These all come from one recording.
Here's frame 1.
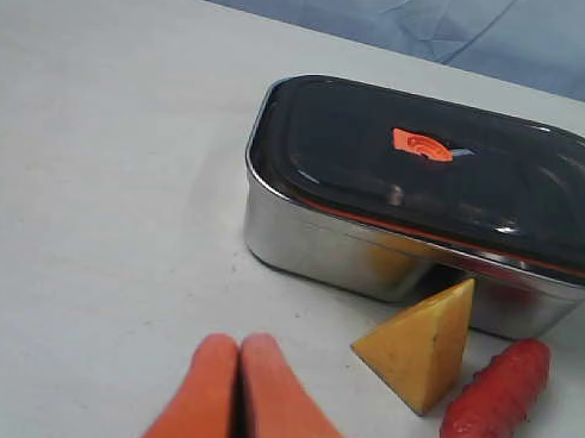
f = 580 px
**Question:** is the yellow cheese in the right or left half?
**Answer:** right

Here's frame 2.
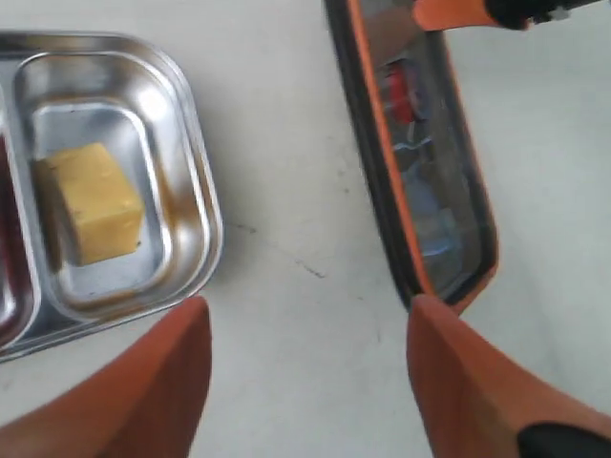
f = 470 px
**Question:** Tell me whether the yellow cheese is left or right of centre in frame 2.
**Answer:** left

